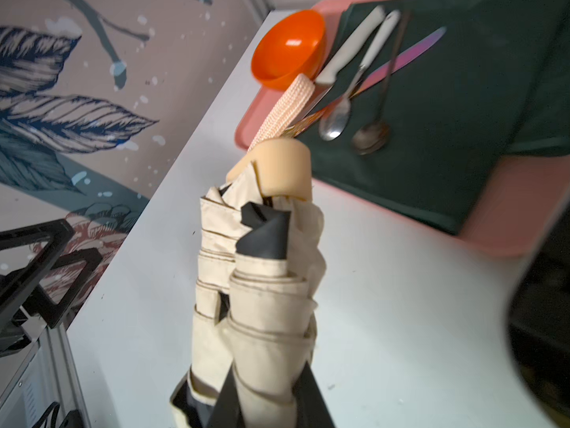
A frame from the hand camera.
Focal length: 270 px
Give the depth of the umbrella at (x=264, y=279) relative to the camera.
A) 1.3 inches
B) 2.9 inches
B) 2.9 inches
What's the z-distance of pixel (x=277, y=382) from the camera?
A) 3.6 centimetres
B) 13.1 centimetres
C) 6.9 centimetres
C) 6.9 centimetres
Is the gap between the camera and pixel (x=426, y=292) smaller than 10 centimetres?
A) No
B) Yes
A) No
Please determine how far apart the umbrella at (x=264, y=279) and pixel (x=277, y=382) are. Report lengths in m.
0.025 metres
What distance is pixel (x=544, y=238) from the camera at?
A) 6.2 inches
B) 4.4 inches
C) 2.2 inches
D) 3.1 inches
A) 6.2 inches
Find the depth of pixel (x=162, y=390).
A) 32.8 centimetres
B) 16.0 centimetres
A) 32.8 centimetres
